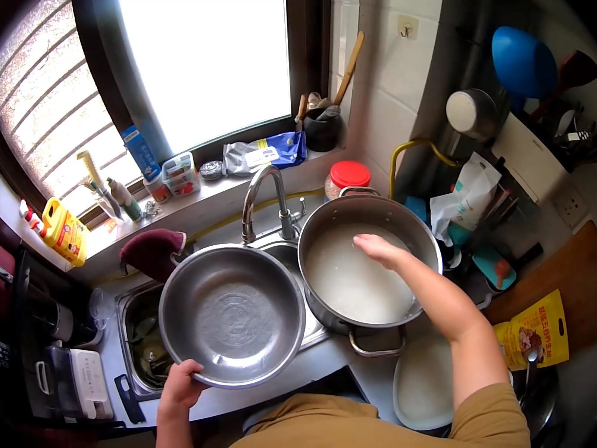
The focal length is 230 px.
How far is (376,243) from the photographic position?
0.449 metres

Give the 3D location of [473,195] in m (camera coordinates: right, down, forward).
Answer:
(0.422, -0.074, 0.436)

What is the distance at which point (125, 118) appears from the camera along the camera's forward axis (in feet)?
1.432

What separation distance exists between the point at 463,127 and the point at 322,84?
0.468 meters

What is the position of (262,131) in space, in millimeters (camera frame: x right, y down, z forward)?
(-116, -299, 696)

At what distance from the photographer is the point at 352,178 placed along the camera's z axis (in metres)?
0.605

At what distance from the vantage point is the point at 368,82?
0.529m

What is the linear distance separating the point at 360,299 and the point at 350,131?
1.612 ft

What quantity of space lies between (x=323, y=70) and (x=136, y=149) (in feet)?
1.915

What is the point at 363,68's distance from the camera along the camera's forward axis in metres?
0.492

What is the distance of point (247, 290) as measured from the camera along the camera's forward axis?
0.492m

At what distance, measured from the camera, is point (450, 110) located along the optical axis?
0.345m

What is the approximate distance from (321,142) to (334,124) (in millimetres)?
78

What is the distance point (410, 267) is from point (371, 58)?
51.8 cm

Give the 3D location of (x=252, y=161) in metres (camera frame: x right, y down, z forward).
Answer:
(-0.137, -0.185, 0.656)

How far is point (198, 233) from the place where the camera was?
0.685m

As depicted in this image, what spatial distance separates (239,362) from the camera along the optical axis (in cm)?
39.4
